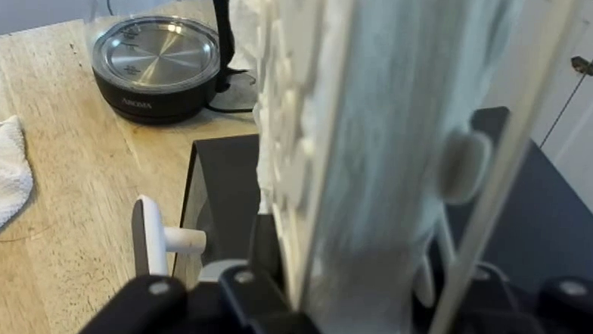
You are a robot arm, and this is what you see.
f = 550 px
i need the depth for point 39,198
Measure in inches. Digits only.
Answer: 20.5
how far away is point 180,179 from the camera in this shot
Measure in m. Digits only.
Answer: 0.561
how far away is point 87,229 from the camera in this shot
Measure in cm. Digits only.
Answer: 50.3
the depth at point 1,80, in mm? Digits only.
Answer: 629
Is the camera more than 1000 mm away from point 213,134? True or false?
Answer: false
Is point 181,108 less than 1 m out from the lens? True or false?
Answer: true
